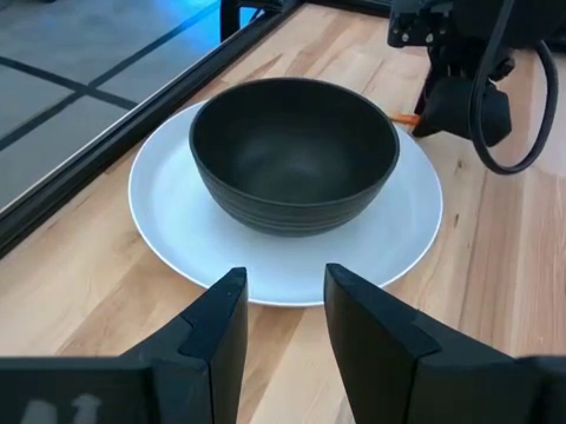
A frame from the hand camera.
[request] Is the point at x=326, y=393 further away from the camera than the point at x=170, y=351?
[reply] Yes.
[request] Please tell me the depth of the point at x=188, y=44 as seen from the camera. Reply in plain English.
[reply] In camera coordinates, the point at x=188, y=44 has a depth of 88.3 inches.
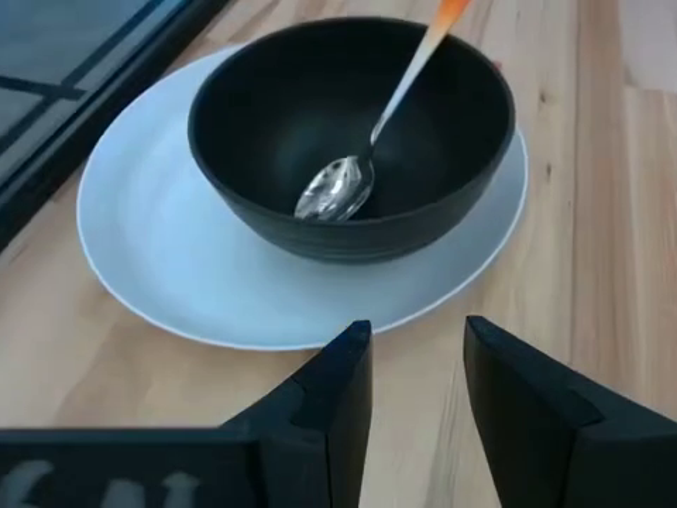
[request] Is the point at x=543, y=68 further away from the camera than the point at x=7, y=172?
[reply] Yes.
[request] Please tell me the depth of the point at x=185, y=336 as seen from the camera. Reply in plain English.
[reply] In camera coordinates, the point at x=185, y=336 has a depth of 8.2 inches.
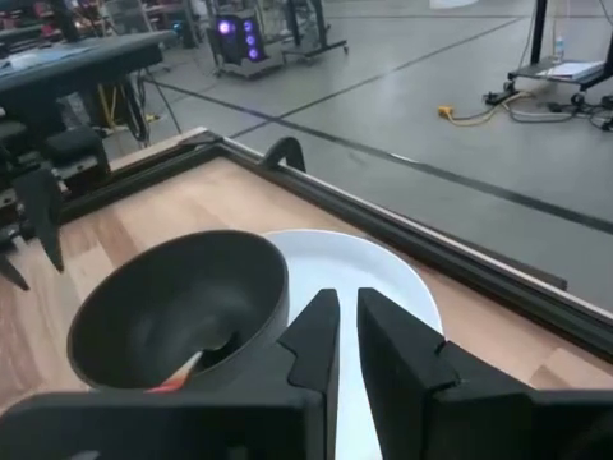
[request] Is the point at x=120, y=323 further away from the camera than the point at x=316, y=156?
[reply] No.
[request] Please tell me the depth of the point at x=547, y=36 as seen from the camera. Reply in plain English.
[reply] In camera coordinates, the point at x=547, y=36 has a depth of 125.2 inches.
